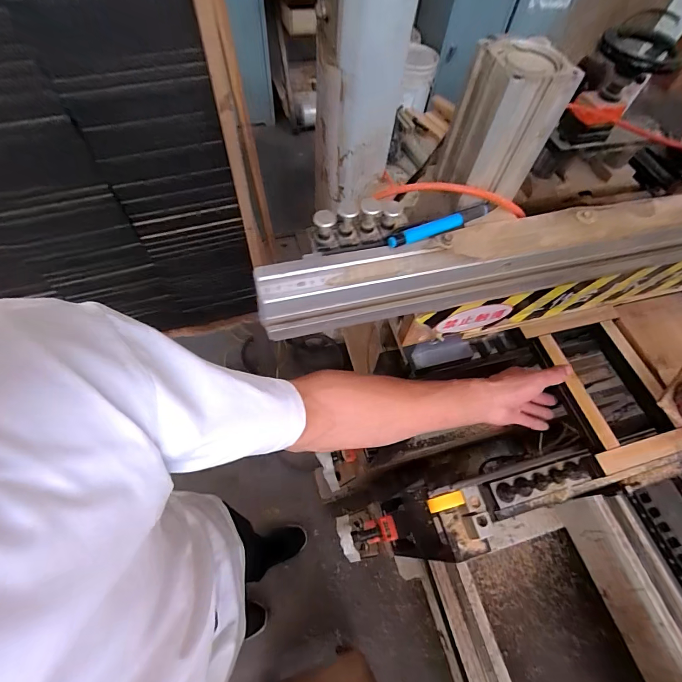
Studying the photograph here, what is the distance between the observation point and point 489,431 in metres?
1.048

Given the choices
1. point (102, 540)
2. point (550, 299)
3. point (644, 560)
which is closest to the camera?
point (102, 540)

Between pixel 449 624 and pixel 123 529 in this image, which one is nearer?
pixel 123 529

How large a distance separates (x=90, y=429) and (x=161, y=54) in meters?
0.509

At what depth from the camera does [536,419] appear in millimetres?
549

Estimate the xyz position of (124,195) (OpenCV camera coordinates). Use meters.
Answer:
(-0.364, -0.245, 0.607)

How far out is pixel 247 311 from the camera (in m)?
0.975

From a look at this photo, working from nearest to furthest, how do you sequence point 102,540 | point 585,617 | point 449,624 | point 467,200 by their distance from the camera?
point 102,540
point 467,200
point 449,624
point 585,617

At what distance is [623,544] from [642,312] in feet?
3.167

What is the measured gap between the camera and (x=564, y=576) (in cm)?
138.5

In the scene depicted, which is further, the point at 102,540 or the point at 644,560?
the point at 644,560

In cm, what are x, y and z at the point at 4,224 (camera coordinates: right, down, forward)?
(-53.4, -18.5, 57.5)

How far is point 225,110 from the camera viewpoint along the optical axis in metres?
0.545

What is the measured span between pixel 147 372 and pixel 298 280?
0.146 meters

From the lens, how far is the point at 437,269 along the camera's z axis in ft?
1.133

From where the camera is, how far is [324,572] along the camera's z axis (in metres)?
1.309

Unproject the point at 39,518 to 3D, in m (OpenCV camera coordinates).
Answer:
(-0.138, 0.081, 0.165)

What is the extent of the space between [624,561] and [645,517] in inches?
11.58

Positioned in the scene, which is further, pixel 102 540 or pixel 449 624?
pixel 449 624

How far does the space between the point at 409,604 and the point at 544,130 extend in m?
1.462

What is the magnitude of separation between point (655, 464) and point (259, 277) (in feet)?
2.657

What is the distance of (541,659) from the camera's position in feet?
4.059

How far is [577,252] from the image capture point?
1.277 ft
